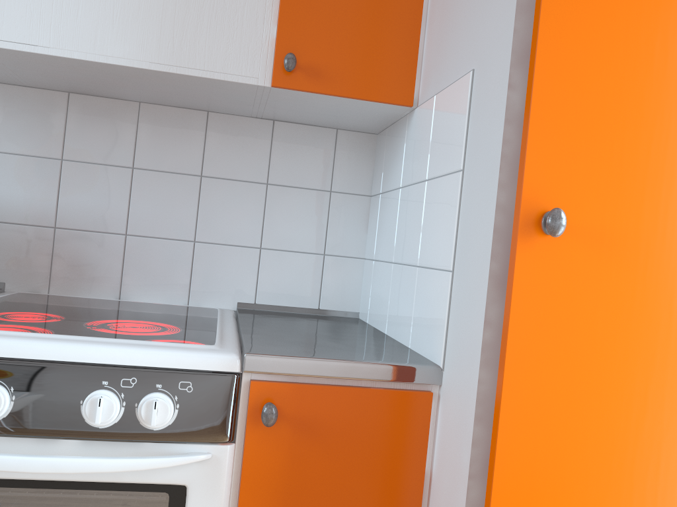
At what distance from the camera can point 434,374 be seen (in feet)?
3.51

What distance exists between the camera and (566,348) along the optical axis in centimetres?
83

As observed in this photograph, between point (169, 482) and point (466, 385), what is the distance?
528mm

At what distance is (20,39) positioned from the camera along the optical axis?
125 cm

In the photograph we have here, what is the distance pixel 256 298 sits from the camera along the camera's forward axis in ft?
5.53

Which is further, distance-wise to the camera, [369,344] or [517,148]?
[369,344]

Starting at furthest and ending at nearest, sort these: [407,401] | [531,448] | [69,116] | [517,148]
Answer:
[69,116] > [407,401] > [517,148] > [531,448]

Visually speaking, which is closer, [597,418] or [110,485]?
[597,418]

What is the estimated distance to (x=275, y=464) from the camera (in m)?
1.03

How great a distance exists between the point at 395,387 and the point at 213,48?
0.83 meters

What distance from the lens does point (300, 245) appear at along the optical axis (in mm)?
1704

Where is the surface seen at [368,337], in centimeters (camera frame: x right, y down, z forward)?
(11, 21, 135)

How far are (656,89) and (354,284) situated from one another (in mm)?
1029

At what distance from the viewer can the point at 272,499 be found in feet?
3.37

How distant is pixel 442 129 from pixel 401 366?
486 millimetres

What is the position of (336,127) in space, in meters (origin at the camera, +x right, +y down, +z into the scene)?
(0.05, -0.35, 1.71)

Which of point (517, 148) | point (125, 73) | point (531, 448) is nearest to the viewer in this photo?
point (531, 448)

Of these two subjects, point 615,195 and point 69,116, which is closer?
point 615,195

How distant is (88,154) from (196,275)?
44 centimetres

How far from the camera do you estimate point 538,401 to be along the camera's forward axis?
826 millimetres

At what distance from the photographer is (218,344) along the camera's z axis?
1067 mm

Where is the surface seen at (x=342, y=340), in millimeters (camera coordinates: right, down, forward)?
(46, 202, 1260)

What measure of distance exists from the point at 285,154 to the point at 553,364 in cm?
106
